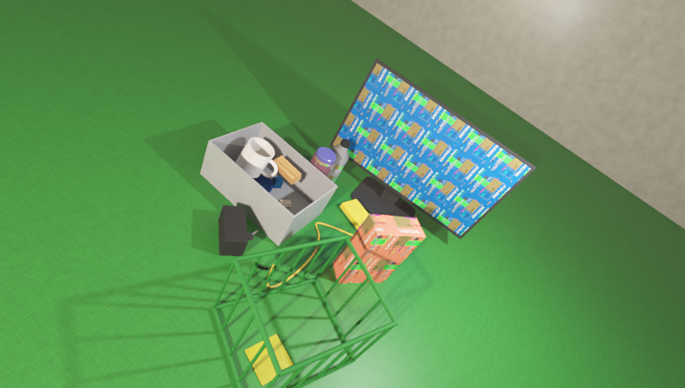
(1) Does the monitor at (424, 155) fall at a range of less than 2000 mm from the camera?
Solution: Yes.
(2) Let me know the depth of point (314, 26). (in millimetres) Roughly is fine.
Solution: That's 2162 mm.
(3) Depth order question: does the mug at (256, 161) come after the box at (233, 231) going away from the camera?
Solution: Yes.
